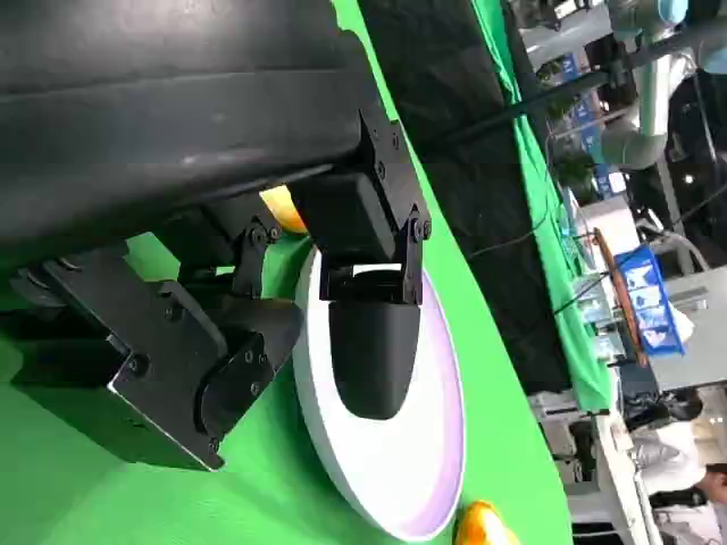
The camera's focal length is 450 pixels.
[request] camera to point (x=149, y=258) distance pls
(Unit: m) A rough figure will do. Tell me briefly.
[reply] Somewhere near 0.17 m.
[request] Is point (x=606, y=132) nearer the camera than point (x=704, y=323) is?
[reply] nope
[request] Give me the depth of point (x=139, y=505). (Unit: m) A rough figure will do. Tell me briefly.
[reply] Roughly 0.14 m from the viewpoint.
